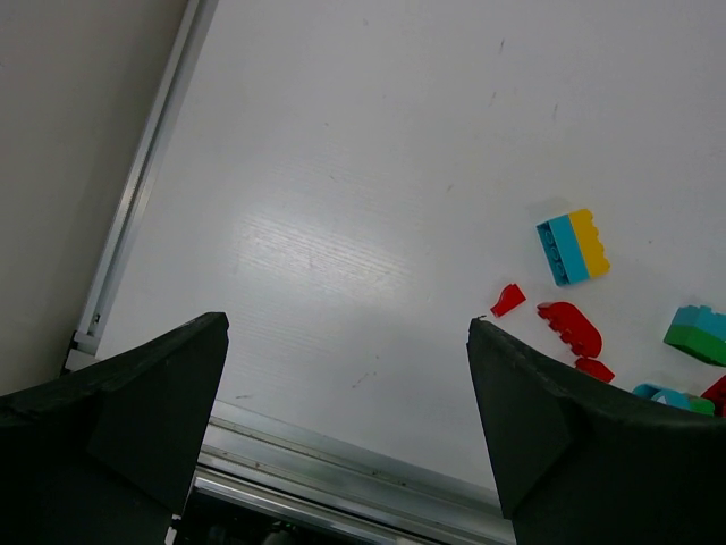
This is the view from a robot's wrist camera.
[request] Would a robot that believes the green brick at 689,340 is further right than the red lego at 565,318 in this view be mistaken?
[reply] no
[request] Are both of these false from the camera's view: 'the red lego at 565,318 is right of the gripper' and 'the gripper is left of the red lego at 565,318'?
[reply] no
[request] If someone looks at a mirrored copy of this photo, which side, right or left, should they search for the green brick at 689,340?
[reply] left
